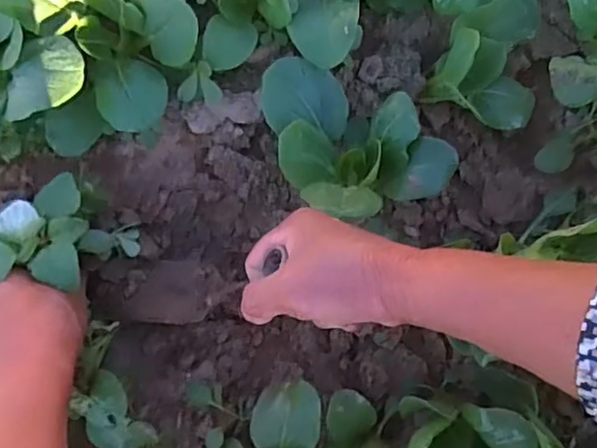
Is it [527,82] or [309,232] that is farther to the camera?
[527,82]

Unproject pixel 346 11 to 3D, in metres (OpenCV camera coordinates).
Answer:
(0.035, -0.154, 0.432)

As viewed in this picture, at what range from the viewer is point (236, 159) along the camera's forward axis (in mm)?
516

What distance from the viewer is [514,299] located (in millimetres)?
318

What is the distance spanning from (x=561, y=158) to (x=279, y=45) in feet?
0.82

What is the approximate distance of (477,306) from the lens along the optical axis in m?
0.33

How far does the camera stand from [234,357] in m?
0.51

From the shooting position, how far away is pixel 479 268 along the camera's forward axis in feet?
1.07

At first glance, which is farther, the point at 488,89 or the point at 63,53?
the point at 488,89

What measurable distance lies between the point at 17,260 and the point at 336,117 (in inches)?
9.57

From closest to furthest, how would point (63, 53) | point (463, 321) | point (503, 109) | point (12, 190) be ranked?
point (463, 321) < point (63, 53) < point (503, 109) < point (12, 190)

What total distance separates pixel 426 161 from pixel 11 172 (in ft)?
1.10

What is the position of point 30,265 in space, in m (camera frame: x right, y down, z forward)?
(-0.179, 0.027, 0.422)

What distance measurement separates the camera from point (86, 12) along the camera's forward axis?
45.5 centimetres

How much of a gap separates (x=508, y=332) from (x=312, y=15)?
264 mm

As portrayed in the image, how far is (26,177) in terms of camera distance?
51.8cm

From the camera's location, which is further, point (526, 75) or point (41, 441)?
point (526, 75)

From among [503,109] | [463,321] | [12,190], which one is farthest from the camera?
[12,190]

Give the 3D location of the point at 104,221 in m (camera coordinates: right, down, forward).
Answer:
(-0.160, -0.002, 0.518)

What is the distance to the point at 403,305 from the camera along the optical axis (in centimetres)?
34.6

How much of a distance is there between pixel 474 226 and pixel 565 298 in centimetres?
19.4

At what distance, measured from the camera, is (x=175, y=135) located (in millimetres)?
504

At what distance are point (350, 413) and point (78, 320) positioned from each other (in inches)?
7.69
